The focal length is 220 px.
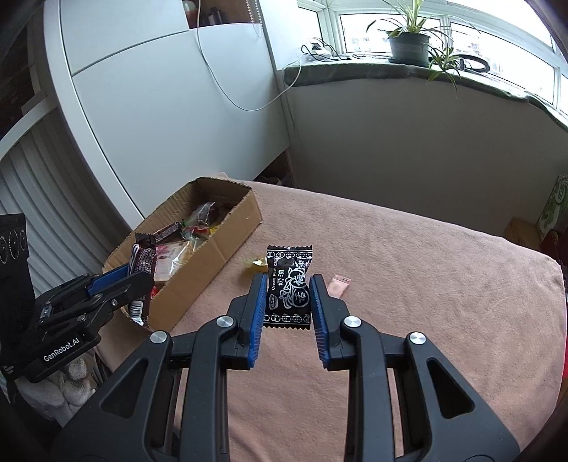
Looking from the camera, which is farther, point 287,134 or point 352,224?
point 287,134

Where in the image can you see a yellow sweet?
(257,265)

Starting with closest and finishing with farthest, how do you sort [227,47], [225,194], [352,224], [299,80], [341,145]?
[352,224], [225,194], [227,47], [299,80], [341,145]

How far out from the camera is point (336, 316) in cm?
8.1

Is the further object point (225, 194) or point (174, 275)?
point (225, 194)

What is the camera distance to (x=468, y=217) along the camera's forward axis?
599 mm

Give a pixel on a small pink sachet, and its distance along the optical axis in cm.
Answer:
(340, 286), 24.4 cm

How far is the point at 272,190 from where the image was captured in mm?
409

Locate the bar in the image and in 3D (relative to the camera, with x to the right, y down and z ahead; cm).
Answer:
(143, 256), at (-11.0, 2.5, 14.3)

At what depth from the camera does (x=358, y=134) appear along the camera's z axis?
0.658m

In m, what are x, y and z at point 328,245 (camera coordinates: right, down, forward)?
(0.060, 0.029, 0.295)

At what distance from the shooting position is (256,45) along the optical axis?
0.527 meters

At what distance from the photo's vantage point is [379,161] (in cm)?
68.1

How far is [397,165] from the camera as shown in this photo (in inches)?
25.61

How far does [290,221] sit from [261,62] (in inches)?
22.91

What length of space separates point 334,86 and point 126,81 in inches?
22.91

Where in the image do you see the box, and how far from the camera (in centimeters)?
[220, 248], 28.5 centimeters

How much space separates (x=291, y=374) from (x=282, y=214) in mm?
242

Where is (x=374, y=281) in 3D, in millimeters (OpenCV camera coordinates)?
(107, 69, 241)

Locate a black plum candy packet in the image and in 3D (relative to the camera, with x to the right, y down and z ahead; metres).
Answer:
(289,284), at (0.003, 0.033, 0.117)

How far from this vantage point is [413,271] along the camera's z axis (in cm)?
23.6

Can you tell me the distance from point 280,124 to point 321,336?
31.39 inches

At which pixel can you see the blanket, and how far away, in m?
(426, 284), 0.218 m
